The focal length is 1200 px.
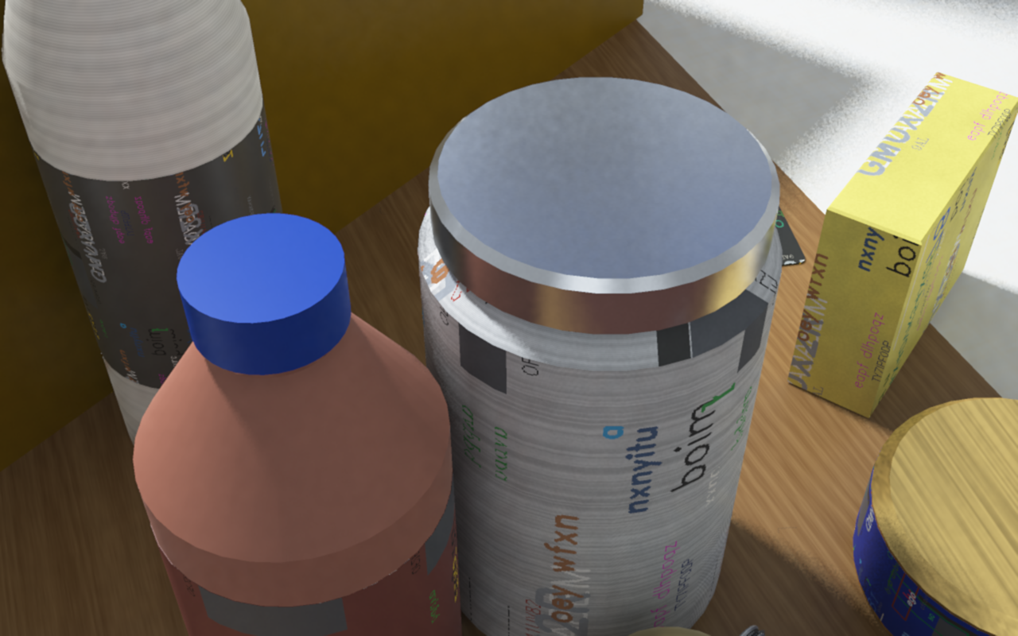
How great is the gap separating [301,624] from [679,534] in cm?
9.5

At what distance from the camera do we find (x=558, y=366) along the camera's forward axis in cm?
24.1

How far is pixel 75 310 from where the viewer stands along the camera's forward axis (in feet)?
1.22

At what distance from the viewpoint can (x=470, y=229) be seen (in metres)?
0.24

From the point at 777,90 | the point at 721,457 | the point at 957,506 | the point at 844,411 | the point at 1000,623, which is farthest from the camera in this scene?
the point at 777,90

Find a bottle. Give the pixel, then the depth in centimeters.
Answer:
(297,451), 22.3 centimeters

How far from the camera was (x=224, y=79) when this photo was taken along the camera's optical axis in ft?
0.96

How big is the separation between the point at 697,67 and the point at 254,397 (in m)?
0.37

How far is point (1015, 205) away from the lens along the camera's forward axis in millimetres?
472

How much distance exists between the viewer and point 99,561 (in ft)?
1.15

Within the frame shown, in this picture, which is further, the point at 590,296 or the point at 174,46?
the point at 174,46

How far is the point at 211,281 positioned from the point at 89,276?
0.12m

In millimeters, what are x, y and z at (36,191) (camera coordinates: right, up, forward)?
(-133, 36, 339)

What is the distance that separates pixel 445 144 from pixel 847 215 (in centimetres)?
14.1

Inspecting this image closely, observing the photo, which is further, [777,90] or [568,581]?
[777,90]

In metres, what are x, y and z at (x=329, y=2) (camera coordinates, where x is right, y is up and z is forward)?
(-0.060, 0.105, 0.401)

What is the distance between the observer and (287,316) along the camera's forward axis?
208 mm

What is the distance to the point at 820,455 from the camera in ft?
1.24
